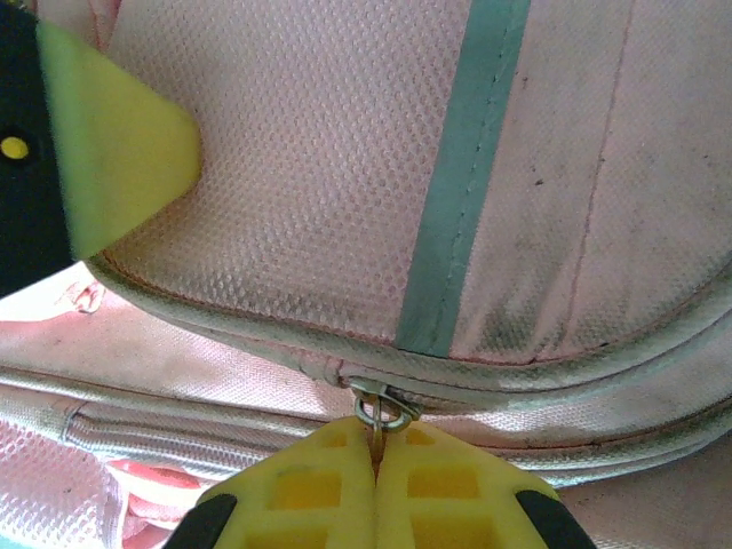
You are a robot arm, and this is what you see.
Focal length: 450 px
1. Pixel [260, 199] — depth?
About 8.4 cm from the camera.
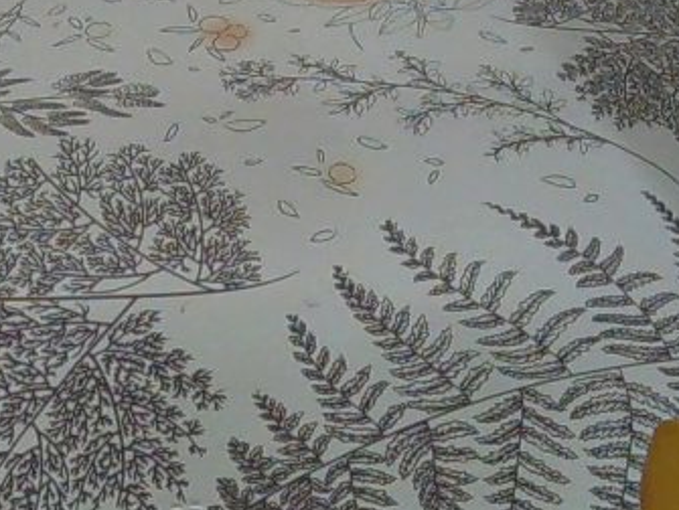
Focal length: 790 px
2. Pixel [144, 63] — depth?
About 23.3 cm from the camera.
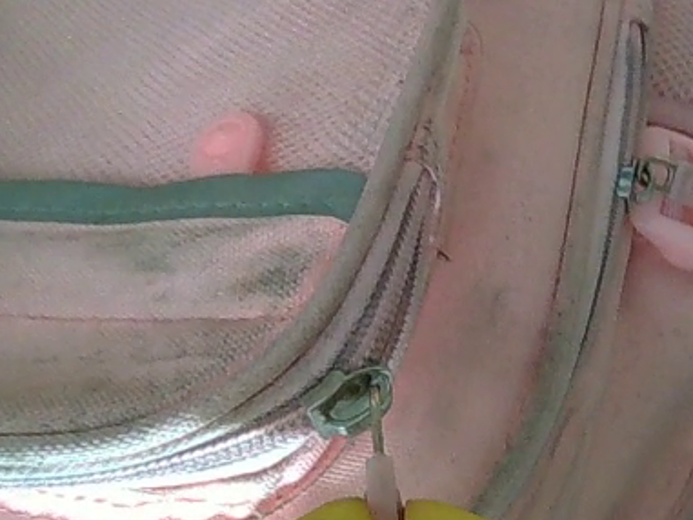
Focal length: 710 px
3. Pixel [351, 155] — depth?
About 12.1 cm from the camera.
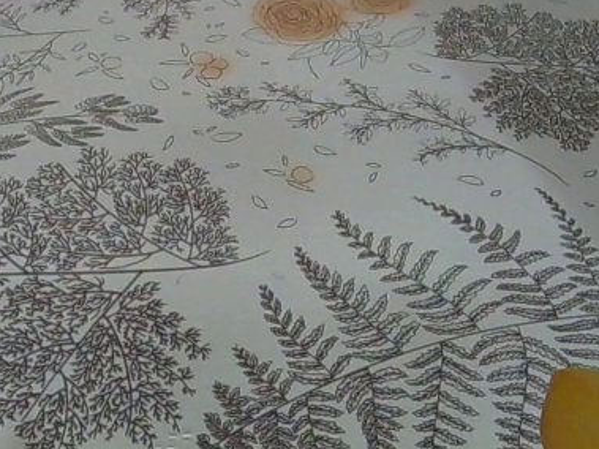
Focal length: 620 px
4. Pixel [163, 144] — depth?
About 21.8 cm from the camera.
